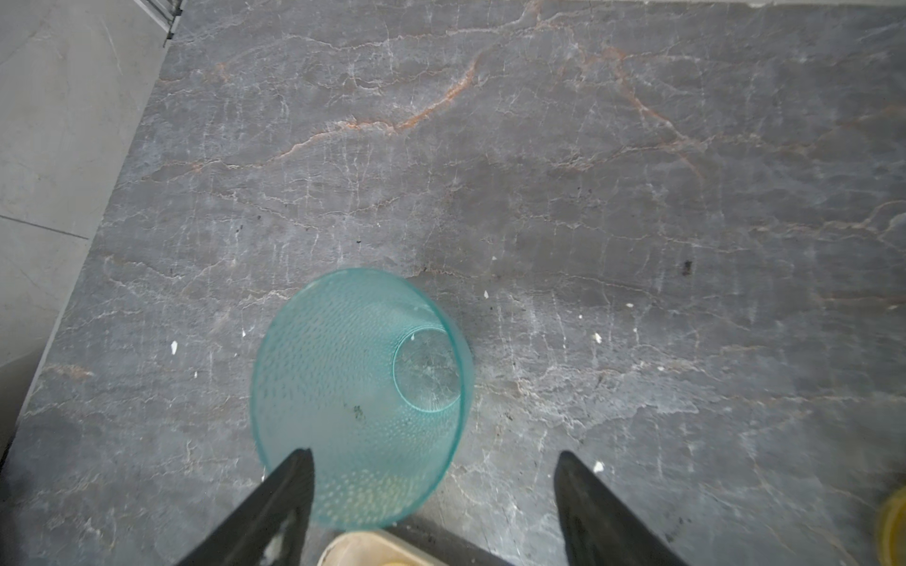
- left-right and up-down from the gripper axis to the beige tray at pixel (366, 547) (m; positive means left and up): 0.05, -0.14
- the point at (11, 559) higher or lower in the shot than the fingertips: lower
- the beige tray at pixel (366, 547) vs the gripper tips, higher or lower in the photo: lower
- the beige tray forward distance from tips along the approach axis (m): 0.05
